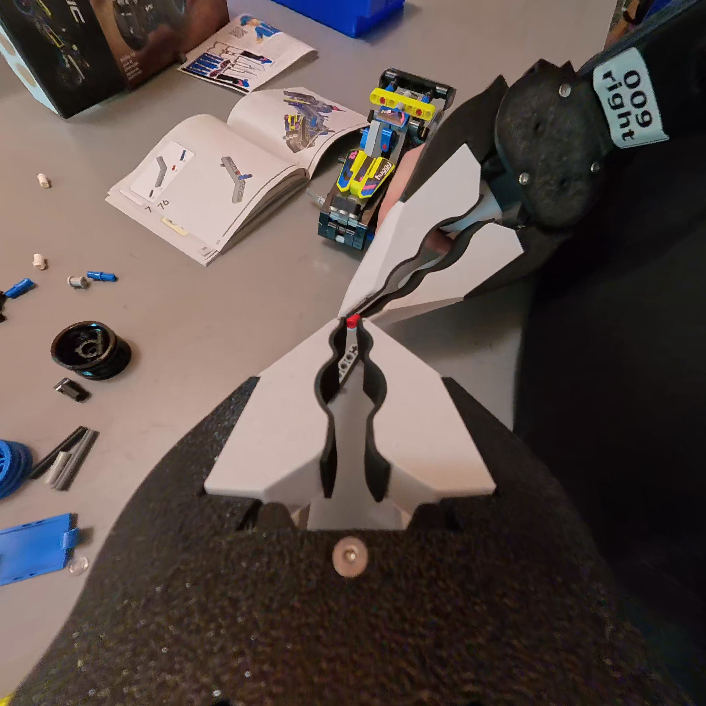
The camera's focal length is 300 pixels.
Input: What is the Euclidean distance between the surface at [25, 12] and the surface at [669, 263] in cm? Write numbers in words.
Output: Forty-five centimetres
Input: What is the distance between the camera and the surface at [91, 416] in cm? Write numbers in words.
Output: Seventeen centimetres
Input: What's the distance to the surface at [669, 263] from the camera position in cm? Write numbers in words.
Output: Sixteen centimetres
